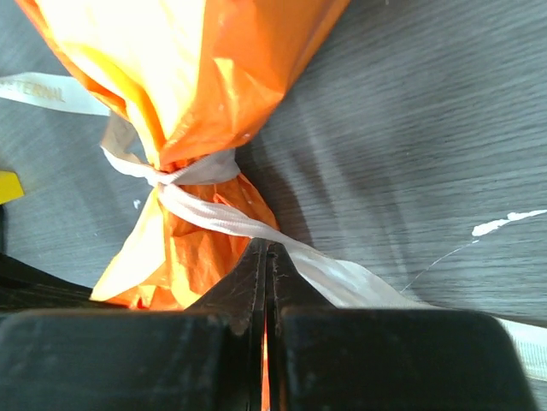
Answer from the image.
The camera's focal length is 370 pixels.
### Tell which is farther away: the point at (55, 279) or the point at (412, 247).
the point at (55, 279)

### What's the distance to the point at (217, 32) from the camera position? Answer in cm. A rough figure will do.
about 11 cm

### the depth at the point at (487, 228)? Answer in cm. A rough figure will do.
about 15 cm

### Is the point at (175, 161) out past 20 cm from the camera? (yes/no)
no

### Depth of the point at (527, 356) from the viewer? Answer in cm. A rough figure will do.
about 16 cm

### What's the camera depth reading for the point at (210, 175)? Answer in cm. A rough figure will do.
about 17 cm

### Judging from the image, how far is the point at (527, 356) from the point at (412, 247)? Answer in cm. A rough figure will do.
about 7 cm

